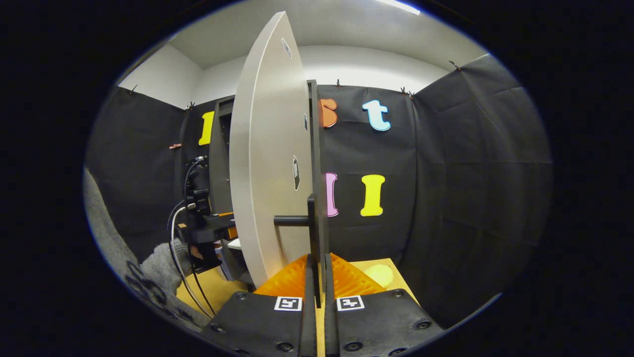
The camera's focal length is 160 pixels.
the spot at (409,110) distance from the pale yellow coaster @ (379,274): 107 centimetres
the spot at (391,265) compared to the pale yellow coaster @ (379,274), nearer: the pale yellow coaster @ (379,274)
spatial distance the spot at (327,149) to the spot at (410,264): 98 centimetres
the spot at (401,252) distance from viewpoint: 85 centimetres
depth at the spot at (409,110): 83 centimetres
the spot at (391,265) ↔ the spot at (401,252) distance: 27 centimetres
the spot at (369,221) distance from lens: 86 centimetres
